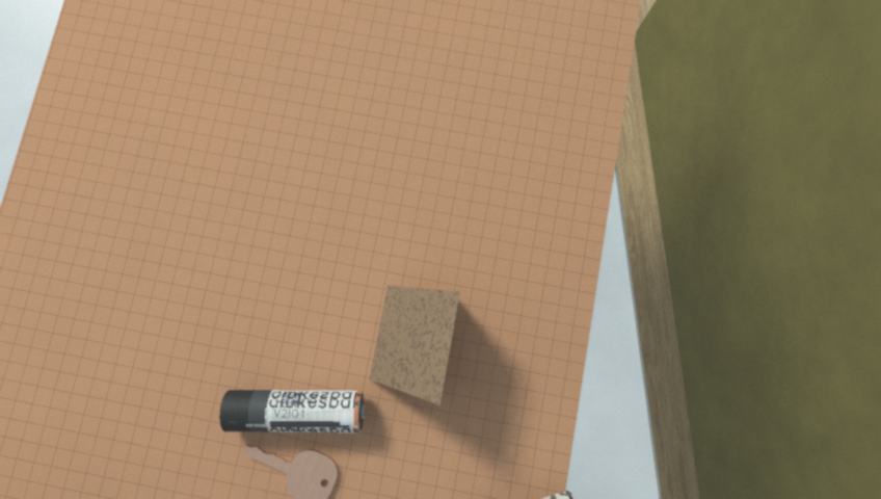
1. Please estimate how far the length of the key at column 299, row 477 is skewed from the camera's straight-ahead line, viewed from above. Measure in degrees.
65 degrees
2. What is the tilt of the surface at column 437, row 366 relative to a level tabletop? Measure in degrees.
53 degrees
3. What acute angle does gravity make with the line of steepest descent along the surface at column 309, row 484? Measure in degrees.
90 degrees
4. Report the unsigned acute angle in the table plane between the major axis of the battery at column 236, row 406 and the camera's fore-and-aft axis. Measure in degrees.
87 degrees
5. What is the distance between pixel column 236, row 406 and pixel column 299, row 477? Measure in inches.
2.0 inches
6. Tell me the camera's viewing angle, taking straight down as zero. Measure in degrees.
8 degrees
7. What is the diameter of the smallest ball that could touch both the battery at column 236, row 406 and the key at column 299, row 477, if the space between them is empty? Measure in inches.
0.4 inches
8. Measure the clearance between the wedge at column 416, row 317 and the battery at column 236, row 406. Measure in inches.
0.3 inches
